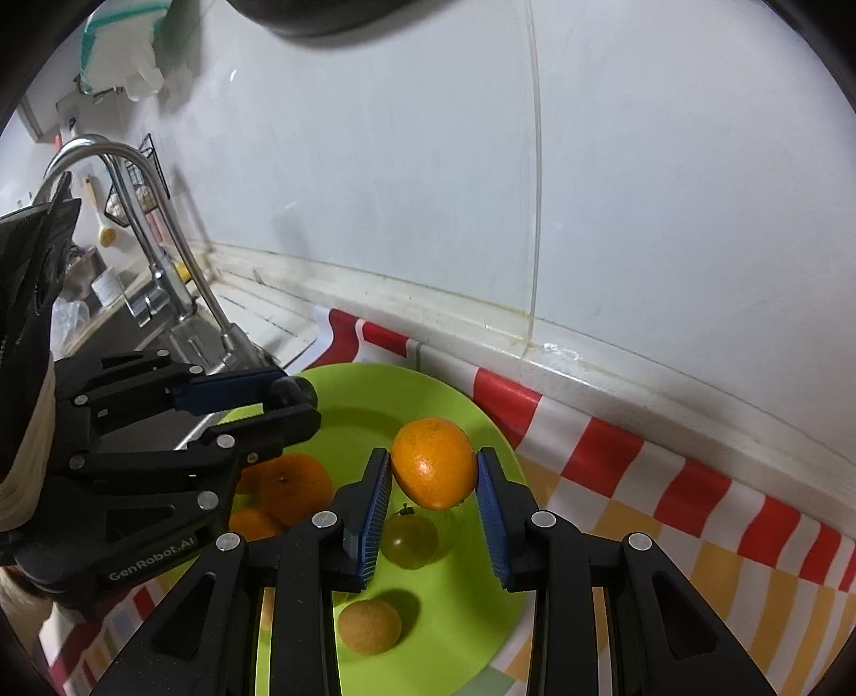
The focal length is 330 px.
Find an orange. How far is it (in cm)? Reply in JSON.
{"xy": [435, 462], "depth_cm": 10.8}
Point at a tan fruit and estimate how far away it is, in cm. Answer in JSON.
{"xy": [369, 625], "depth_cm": 10.4}
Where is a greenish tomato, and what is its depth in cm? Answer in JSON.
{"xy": [409, 539], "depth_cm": 13.2}
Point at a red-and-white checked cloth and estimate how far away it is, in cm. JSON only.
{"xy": [669, 482], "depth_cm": 14.1}
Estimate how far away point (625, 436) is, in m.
0.155
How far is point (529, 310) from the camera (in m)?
0.173
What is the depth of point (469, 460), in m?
0.111
